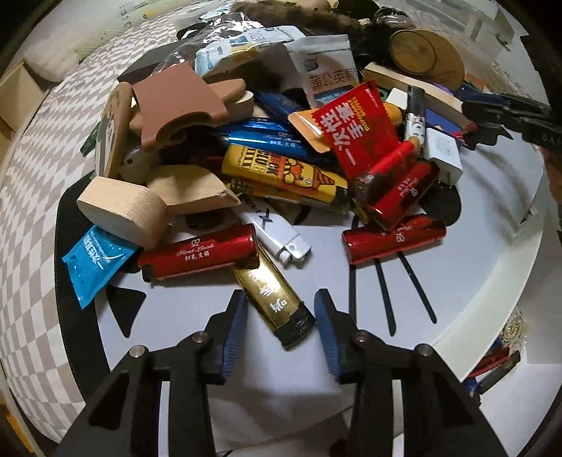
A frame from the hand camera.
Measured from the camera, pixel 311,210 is fifteen centimetres away.
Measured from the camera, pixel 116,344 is twelve centimetres away.
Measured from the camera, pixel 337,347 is eight centimetres away.
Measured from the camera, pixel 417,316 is twelve centimetres away.
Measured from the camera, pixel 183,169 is thirteen centimetres away.
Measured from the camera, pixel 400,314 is thirteen centimetres away.
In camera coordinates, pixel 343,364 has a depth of seven centimetres.
